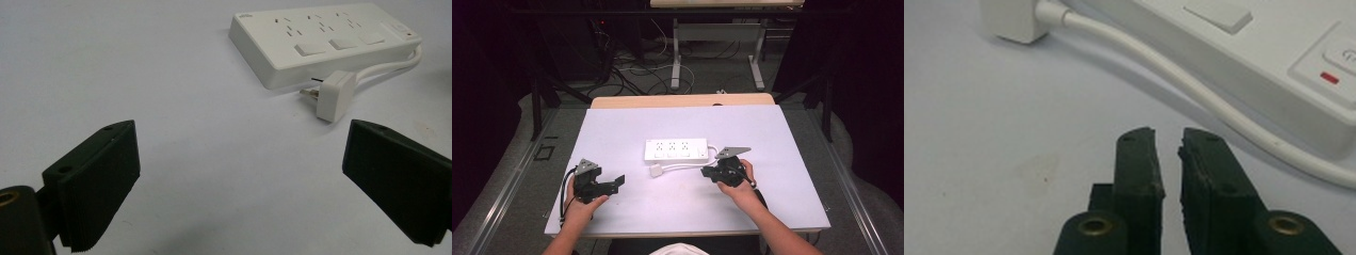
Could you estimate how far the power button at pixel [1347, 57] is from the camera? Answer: 6.1 inches
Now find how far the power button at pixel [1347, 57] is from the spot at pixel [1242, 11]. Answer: 1.9 inches
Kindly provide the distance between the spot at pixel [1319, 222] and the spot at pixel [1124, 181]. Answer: 4.1 inches
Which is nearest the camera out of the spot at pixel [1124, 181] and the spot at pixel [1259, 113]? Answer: The spot at pixel [1124, 181]
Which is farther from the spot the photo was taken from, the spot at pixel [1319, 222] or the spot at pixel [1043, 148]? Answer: The spot at pixel [1043, 148]
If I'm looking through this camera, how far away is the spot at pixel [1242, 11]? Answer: 7.0 inches
